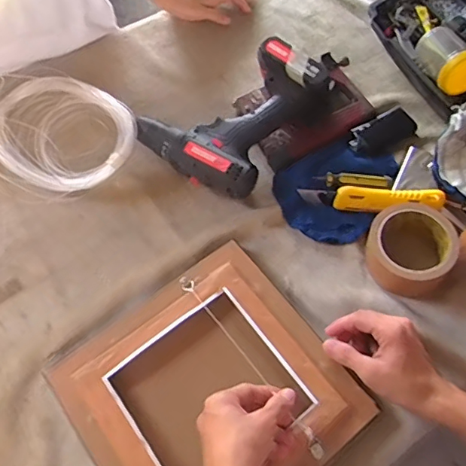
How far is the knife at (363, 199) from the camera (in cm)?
61.3
